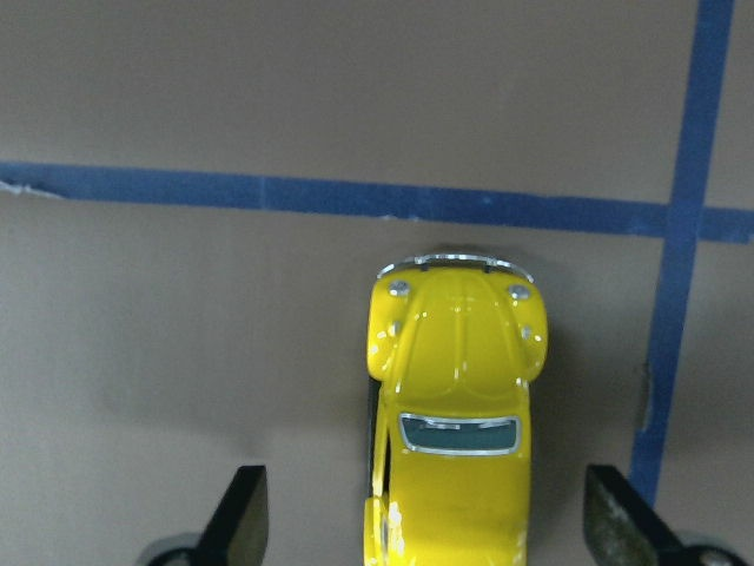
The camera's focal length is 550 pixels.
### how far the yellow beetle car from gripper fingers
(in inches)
1.4 inches

